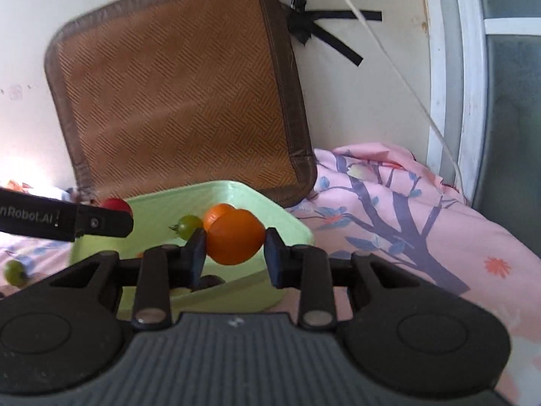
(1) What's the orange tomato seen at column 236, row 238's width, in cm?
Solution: 3.0cm.
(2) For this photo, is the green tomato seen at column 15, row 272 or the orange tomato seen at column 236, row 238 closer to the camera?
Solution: The orange tomato.
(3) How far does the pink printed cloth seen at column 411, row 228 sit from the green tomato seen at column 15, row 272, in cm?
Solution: 41.3cm.
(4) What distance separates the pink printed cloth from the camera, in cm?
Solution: 25.5cm.
